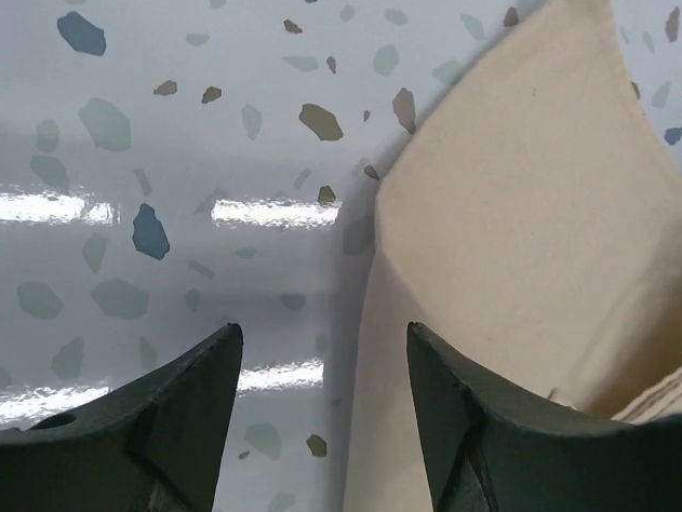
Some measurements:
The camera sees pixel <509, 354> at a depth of 24 centimetres.
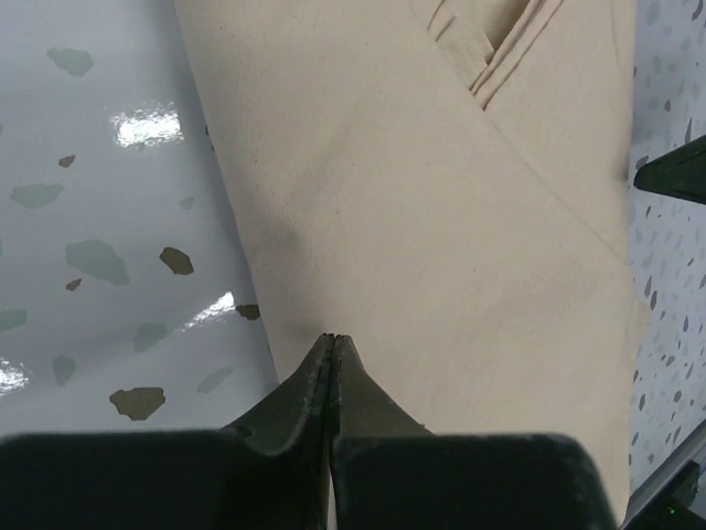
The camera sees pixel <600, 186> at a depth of 26 centimetres.
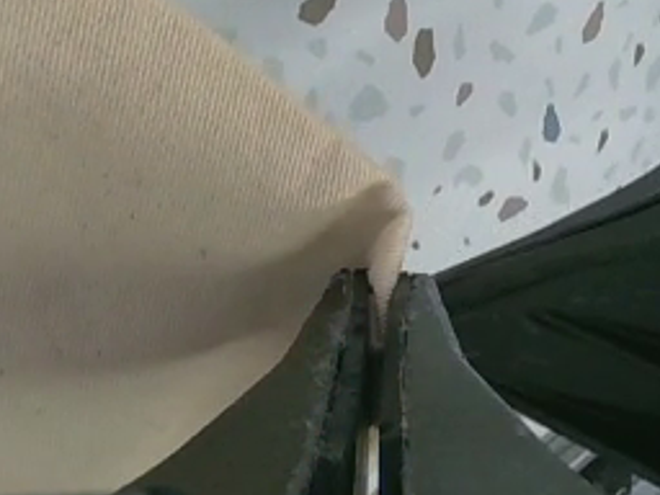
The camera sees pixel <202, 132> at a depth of 15 centimetres.
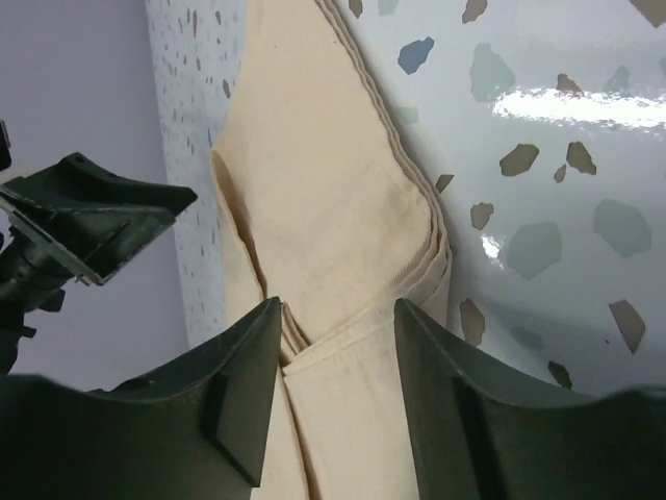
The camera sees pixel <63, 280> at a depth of 36 centimetres.
